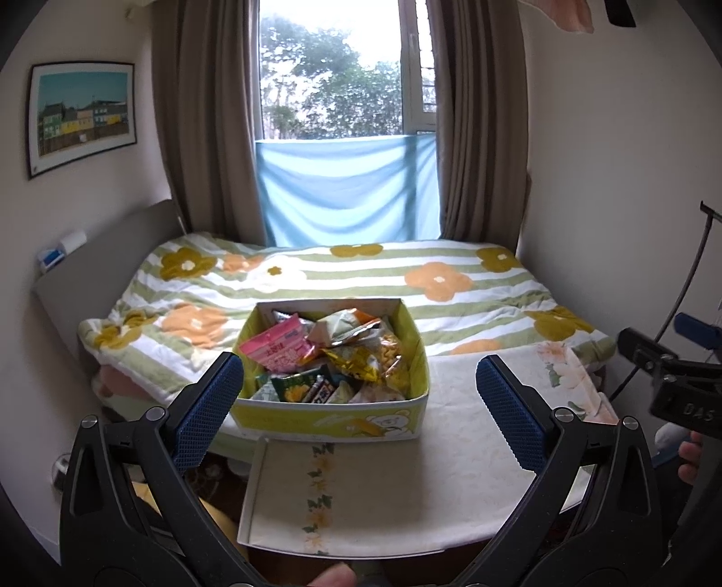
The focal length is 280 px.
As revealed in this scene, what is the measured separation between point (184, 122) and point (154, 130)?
0.793ft

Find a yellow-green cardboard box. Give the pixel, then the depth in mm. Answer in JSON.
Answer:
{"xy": [329, 420], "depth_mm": 350}

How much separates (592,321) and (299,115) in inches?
73.32

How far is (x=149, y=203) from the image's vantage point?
123.8 centimetres

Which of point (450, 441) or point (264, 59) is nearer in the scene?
point (450, 441)

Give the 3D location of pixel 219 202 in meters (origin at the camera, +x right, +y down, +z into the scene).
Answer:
(-0.893, -0.465, 1.561)

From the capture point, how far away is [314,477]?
1.131 feet

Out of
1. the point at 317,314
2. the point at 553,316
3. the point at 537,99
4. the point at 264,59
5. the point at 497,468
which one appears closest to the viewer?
the point at 497,468

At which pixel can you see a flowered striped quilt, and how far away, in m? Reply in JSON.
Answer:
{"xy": [361, 280], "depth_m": 1.201}

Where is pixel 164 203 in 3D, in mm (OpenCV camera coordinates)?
(-1177, -432, 1328)

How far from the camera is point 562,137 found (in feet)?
3.066

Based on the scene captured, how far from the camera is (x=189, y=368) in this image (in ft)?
2.370

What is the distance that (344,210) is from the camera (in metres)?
1.687

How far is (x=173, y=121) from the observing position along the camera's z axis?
1166 millimetres

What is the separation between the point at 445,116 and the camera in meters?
1.243

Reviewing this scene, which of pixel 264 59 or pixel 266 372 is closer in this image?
pixel 266 372

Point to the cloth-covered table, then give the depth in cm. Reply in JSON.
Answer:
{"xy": [451, 488], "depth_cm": 31.3}

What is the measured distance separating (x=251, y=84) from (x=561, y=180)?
5.529 ft

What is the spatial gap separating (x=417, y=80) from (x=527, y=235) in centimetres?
112.0

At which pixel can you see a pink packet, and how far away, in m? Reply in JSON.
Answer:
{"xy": [275, 350], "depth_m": 0.443}

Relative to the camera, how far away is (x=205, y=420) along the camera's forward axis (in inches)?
3.02
